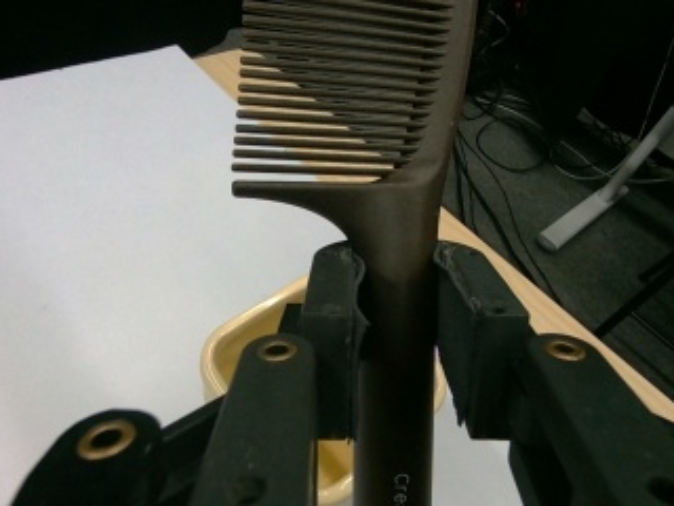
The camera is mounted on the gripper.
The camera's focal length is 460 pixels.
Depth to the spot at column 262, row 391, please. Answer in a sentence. The depth of the spot at column 262, row 391 is 6.2 centimetres.
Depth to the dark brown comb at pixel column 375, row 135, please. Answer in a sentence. The depth of the dark brown comb at pixel column 375, row 135 is 9.9 centimetres.
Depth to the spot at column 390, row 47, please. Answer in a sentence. The depth of the spot at column 390, row 47 is 9.8 centimetres.
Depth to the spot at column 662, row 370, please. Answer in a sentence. The depth of the spot at column 662, row 370 is 112.7 centimetres.
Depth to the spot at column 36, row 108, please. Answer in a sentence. The depth of the spot at column 36, row 108 is 41.0 centimetres.
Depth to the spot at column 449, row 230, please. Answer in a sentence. The depth of the spot at column 449, row 230 is 42.5 centimetres.
